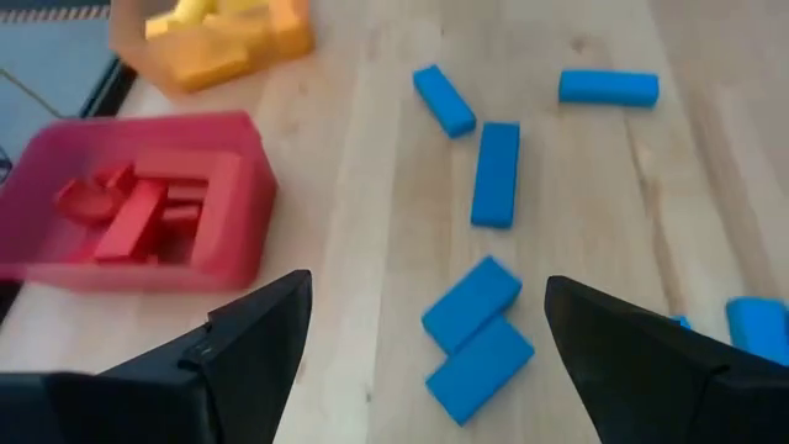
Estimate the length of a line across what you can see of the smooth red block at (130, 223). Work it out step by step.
Real size: about 3.4 cm
Opposite edges: (117, 215), (155, 238)
Size in the image = sqrt((155 - 117)^2 + (238 - 215)^2) = 44 px
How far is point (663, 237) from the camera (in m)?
0.277
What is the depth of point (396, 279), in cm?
28.8
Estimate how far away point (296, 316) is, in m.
0.093
